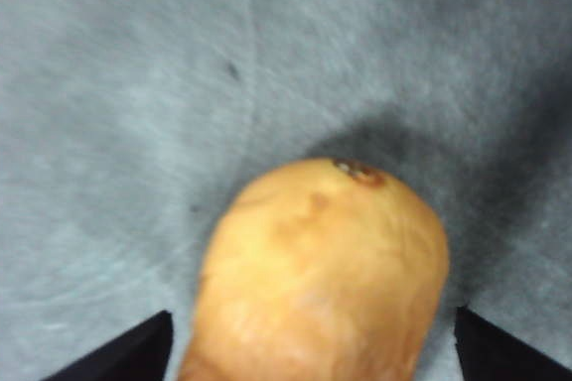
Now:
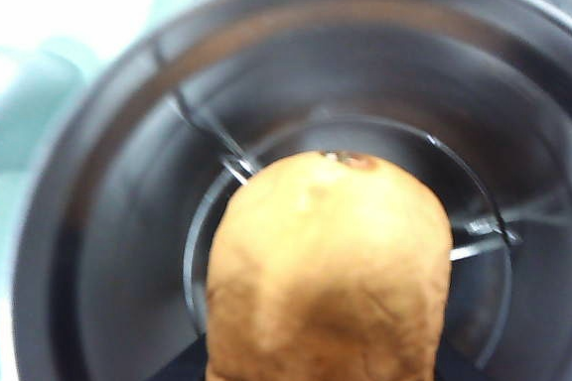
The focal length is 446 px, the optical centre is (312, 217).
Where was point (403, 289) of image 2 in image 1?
moved
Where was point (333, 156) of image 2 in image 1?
moved
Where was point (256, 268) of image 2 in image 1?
moved
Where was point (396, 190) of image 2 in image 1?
moved
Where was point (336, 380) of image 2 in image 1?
moved
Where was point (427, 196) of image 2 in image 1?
moved
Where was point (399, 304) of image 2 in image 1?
moved
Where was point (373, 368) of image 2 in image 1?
moved
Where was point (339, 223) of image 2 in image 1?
moved
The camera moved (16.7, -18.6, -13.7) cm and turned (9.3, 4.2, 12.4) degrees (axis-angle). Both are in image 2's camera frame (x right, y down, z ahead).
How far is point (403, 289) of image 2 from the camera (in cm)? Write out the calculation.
Same point in image 1: it moved, so can't triangulate
Depth by eye ≈ 7.5 cm
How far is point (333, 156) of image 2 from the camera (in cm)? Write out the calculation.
Same point in image 1: it moved, so can't triangulate
Depth by eye ≈ 8.1 cm
